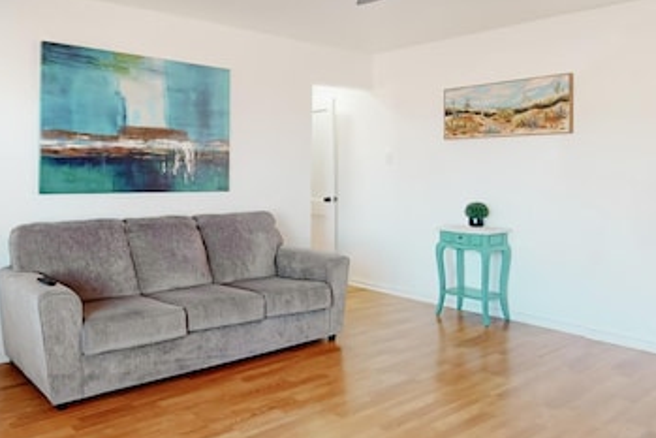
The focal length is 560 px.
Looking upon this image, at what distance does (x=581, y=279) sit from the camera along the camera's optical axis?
4.84 metres

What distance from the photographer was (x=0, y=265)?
10.9 ft

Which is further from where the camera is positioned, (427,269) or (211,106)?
(427,269)

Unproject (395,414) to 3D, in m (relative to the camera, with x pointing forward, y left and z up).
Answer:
(3.10, -0.31, -0.99)

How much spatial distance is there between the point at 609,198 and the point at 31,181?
13.7ft

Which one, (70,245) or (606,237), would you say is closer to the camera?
(70,245)

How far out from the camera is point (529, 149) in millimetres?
5014

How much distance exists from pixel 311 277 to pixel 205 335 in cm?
109

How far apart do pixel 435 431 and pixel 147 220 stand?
7.29ft

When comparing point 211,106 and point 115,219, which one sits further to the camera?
point 211,106

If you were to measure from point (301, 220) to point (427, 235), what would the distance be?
123 cm

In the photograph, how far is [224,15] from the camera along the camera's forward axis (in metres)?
4.20

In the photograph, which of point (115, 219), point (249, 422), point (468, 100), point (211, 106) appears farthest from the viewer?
point (468, 100)

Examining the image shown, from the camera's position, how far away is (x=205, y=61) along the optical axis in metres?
4.37

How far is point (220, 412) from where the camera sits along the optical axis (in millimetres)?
2944

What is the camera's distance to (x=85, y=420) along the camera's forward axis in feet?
8.90

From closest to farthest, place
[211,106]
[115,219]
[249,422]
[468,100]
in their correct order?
1. [249,422]
2. [115,219]
3. [211,106]
4. [468,100]

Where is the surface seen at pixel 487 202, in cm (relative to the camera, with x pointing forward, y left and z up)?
(526, -134, 17)

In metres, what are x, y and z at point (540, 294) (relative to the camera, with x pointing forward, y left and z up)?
(5.04, -1.66, -0.58)

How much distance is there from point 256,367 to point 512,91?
10.3 ft

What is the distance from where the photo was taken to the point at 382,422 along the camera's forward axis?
2999 mm

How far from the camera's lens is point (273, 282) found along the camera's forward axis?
4.12 metres

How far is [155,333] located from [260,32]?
9.31 feet
